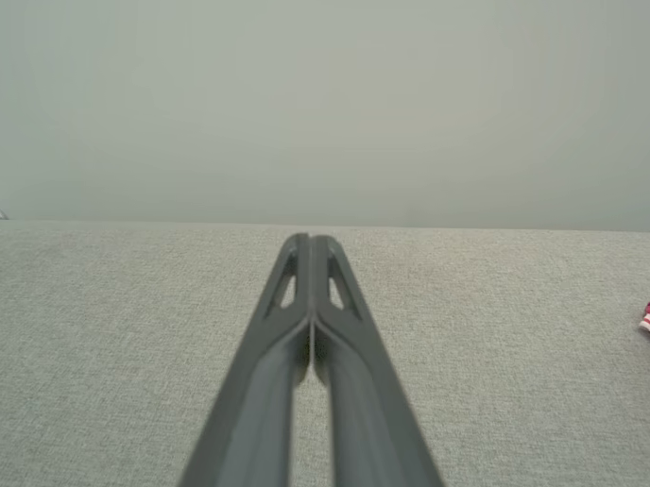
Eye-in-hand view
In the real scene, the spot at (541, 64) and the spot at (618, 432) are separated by 446 mm, point to point.
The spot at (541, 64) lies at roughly 557 mm from the camera.
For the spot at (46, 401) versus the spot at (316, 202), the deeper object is the spot at (316, 202).
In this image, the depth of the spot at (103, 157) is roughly 720 mm.
